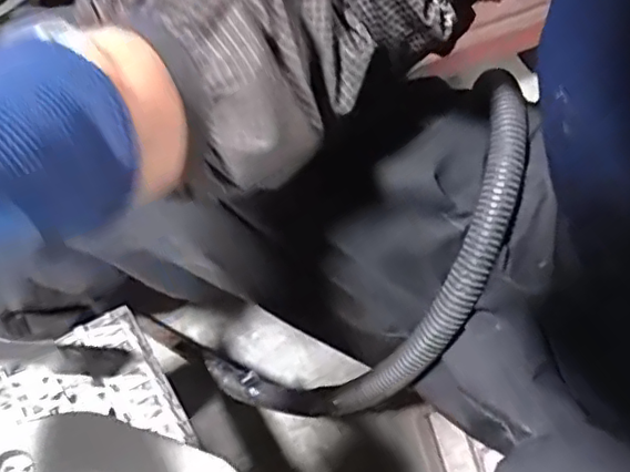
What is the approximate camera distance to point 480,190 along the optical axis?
0.37 metres

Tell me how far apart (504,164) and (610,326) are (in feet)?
0.40

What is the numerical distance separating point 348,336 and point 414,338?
4.7cm

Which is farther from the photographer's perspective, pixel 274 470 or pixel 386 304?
pixel 274 470

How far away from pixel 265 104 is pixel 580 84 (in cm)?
10.8

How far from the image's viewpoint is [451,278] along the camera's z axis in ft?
1.22

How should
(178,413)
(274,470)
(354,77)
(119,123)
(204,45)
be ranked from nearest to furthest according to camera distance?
(119,123) → (204,45) → (354,77) → (178,413) → (274,470)

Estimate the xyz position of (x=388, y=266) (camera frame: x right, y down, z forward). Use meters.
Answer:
(0.041, 0.017, 0.363)

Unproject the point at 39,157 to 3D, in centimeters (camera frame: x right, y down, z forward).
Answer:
(-6.7, -1.9, 15.6)

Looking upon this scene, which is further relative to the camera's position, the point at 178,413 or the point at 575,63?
the point at 178,413

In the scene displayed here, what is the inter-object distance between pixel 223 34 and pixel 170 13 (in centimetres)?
1.9

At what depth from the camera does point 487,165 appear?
0.37 m

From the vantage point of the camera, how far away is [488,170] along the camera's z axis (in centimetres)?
37.1

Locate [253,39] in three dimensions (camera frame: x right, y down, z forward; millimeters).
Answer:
(-21, -67, 221)

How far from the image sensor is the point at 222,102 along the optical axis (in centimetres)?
22.4

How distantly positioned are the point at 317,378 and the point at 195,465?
1.442ft

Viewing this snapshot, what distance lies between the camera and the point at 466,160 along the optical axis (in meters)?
0.37

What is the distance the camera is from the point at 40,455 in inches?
10.80

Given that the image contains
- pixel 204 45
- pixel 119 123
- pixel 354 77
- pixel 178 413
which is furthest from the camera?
pixel 178 413

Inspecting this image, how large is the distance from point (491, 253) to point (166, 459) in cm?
20.1

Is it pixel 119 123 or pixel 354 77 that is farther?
pixel 354 77

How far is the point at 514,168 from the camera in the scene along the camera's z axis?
1.199ft

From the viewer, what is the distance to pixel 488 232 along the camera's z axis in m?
0.36
